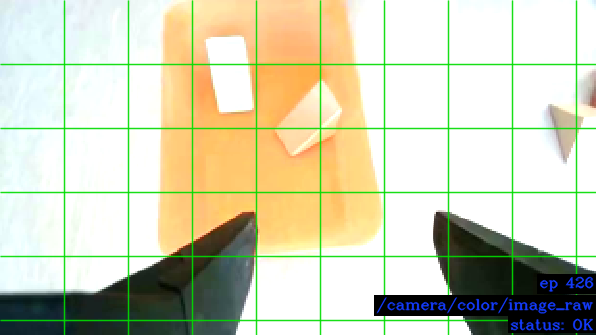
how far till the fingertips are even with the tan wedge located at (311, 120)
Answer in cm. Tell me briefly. 14.8 cm forward.
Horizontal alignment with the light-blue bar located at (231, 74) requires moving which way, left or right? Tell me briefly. Left, that's it.
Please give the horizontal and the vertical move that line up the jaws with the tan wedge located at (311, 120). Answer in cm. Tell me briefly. The offset is 1.2 cm to the left and 1.0 cm up.
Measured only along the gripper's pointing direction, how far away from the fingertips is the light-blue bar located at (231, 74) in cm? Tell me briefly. About 16.8 cm along the axis.
